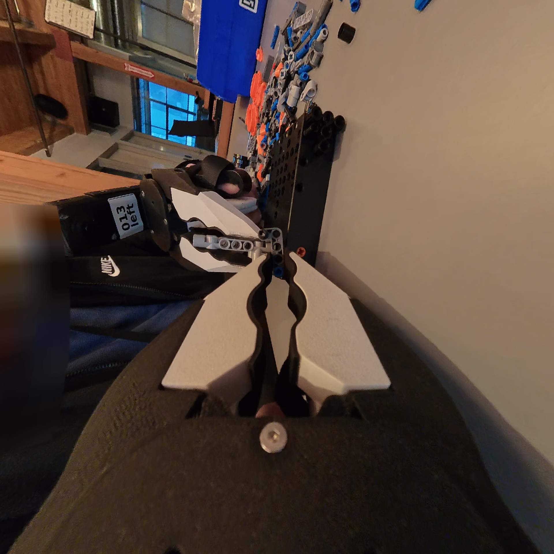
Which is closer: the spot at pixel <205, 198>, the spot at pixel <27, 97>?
the spot at pixel <205, 198>
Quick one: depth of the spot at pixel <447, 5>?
about 8.8 cm
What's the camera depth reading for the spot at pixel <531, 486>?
about 5.6 cm
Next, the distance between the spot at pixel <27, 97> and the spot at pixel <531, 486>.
about 582.5 cm
